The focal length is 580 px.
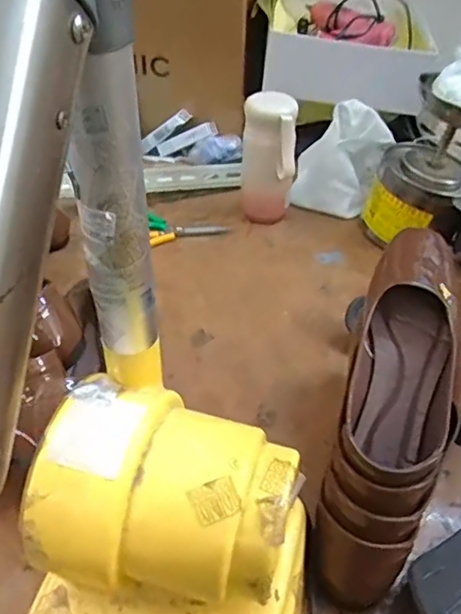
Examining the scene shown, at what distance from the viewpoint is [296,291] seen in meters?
0.749

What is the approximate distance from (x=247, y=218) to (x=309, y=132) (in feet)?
0.860

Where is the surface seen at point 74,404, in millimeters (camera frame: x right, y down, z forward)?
(-94, 59, 350)

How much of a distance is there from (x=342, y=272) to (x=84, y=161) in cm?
55.1

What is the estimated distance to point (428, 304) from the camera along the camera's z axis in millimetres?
524

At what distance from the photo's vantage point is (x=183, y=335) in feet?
2.269

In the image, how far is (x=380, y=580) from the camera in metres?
0.442

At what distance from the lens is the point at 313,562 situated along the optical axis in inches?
18.09

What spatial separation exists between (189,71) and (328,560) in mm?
776

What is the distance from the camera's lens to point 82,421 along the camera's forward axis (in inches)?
13.48

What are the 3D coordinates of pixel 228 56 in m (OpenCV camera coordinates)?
(-0.003, -0.397, 0.915)

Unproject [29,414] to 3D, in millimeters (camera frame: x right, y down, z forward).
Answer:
(-160, 86, 464)

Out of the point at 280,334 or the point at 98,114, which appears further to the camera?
the point at 280,334

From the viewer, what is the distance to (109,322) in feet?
1.092

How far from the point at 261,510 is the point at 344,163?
24.53 inches

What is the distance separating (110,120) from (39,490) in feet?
0.678

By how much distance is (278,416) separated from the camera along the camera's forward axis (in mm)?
610

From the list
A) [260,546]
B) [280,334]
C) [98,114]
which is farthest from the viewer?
[280,334]

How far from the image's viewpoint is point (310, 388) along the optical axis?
25.11 inches

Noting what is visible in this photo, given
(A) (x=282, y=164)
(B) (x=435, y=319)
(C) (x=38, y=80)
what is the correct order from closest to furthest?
(C) (x=38, y=80), (B) (x=435, y=319), (A) (x=282, y=164)

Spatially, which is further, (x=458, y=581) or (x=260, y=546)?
(x=458, y=581)

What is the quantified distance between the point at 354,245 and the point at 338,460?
42.5 cm

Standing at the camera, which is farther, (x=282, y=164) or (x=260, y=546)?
(x=282, y=164)
